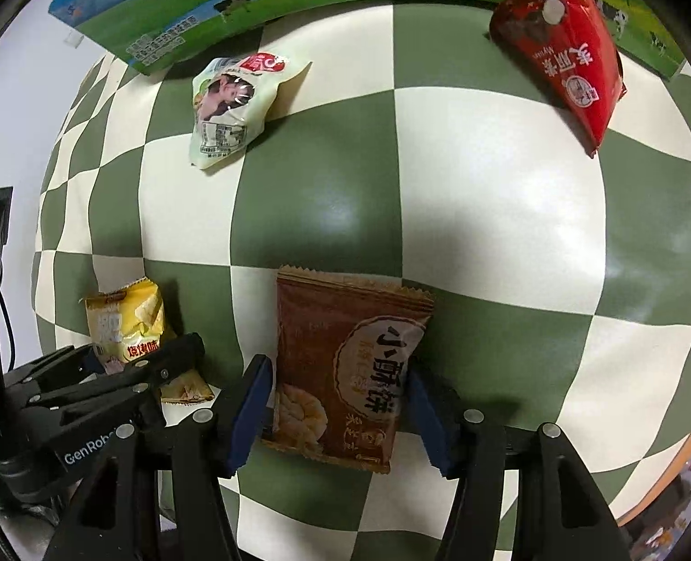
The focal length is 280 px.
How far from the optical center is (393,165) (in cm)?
9.4

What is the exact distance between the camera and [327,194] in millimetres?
102

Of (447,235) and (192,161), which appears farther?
(192,161)

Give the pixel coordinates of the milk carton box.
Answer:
(165,29)

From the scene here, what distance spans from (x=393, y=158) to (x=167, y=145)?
13.7cm

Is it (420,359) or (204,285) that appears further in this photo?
(204,285)

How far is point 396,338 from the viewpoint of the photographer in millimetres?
96

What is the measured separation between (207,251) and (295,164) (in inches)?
2.37

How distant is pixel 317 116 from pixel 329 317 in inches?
3.19

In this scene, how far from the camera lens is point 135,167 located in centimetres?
14.1

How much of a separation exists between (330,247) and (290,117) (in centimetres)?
6.1

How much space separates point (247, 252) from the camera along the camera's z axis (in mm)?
116

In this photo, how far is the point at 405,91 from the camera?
8.4cm

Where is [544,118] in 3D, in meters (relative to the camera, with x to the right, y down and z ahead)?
(0.072, -0.059, 0.070)

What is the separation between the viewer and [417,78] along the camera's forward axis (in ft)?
0.27

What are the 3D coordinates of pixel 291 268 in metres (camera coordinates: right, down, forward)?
(-0.020, -0.004, 0.104)

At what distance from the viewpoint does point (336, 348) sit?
0.334 feet

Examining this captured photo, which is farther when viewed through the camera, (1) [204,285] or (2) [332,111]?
(1) [204,285]
